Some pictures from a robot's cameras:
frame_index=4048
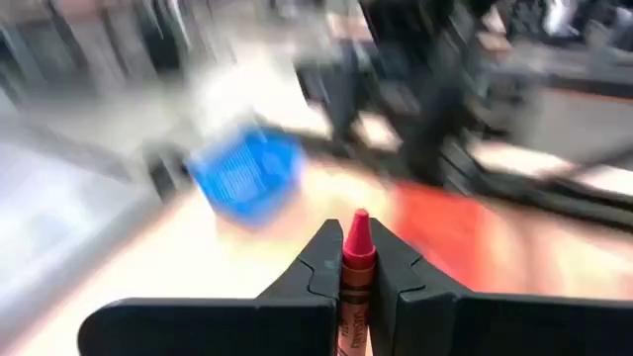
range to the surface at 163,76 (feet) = 10
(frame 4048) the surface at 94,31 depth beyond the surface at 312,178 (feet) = 8
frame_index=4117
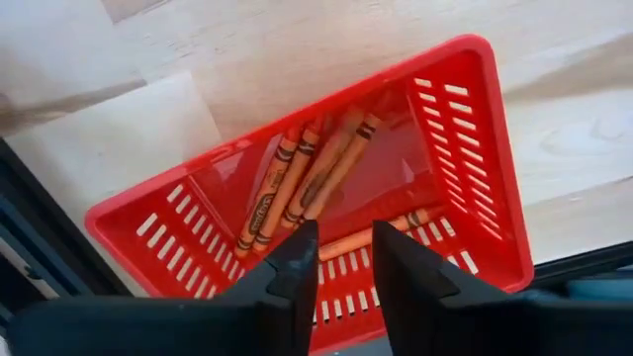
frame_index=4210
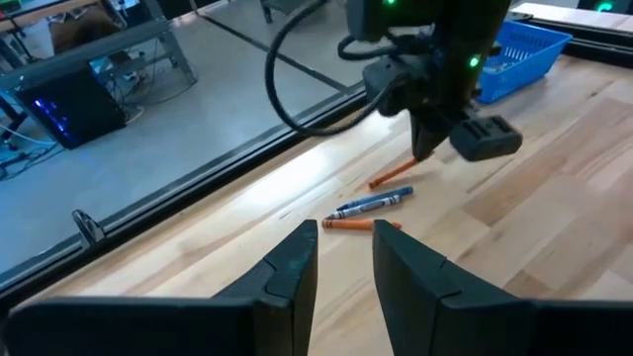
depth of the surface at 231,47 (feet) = 11
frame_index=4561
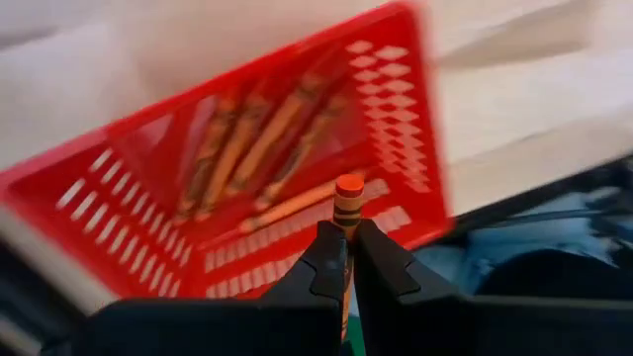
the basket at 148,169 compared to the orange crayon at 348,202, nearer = orange crayon
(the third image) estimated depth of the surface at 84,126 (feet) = 8
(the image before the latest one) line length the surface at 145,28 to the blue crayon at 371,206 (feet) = 10
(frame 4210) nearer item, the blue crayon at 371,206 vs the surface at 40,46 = blue crayon at 371,206
